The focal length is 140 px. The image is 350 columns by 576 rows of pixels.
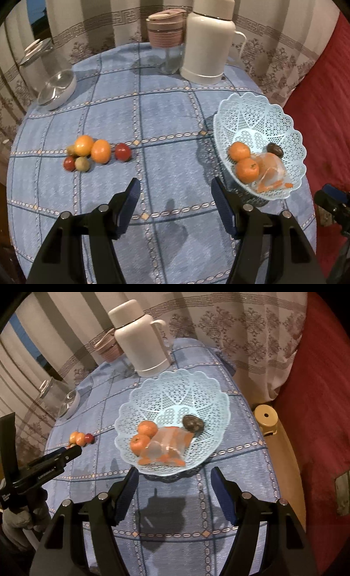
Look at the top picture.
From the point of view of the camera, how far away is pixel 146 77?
0.342 meters

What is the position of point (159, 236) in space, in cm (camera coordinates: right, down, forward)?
(-2.3, 14.0, 17.6)

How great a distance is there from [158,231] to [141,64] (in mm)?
423

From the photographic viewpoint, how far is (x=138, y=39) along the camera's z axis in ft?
1.166

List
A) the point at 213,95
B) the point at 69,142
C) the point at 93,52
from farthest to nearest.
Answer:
the point at 93,52 → the point at 213,95 → the point at 69,142

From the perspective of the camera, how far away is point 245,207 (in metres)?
0.073

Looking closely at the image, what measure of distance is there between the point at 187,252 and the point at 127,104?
0.988ft

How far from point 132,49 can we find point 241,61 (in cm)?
43.7

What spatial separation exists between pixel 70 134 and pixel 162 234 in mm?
272

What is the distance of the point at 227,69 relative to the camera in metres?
0.392

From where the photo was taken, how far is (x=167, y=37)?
0.245m

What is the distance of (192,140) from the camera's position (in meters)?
0.257

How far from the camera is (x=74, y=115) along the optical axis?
273mm

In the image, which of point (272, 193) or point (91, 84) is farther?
point (91, 84)

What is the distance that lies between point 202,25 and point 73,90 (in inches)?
14.96

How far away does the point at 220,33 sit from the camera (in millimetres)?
220

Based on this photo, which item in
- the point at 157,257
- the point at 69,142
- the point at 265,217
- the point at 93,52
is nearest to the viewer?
the point at 265,217

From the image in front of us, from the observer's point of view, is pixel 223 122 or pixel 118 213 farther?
pixel 223 122

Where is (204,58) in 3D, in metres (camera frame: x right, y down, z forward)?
(0.069, -0.195, 0.282)

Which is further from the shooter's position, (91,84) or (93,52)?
(93,52)

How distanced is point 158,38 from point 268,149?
0.328 meters

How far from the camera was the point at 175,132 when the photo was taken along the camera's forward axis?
26.3 cm

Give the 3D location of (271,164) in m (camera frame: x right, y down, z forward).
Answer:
(0.156, 0.036, 0.186)
